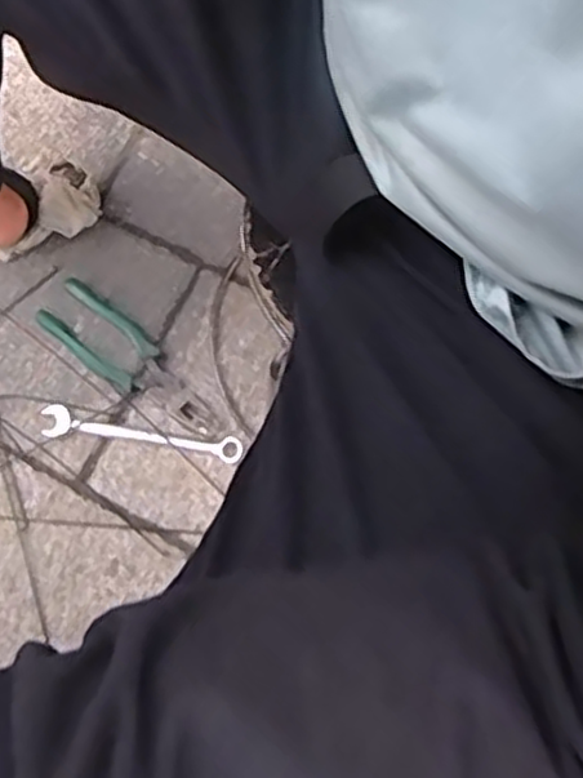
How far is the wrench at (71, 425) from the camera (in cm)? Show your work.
Edges: (42, 417), (243, 445)
Actual size parallel to the image plane: about 19.1 cm
Size in the image = sqrt((243 - 42)^2 + (445 - 417)^2) = 203 px
Focal length: about 880 px
Distance = focal length * actual size / size in the image = 880 * 19.1 / 203 = 82.8 cm
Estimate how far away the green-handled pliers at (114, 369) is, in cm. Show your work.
Edges: (42, 308), (209, 438)
Actual size parallel to the image plane: about 20.4 cm
Size in the image = sqrt((209 - 42)^2 + (438 - 308)^2) = 212 px
Distance = focal length * actual size / size in the image = 880 * 20.4 / 212 = 84.7 cm
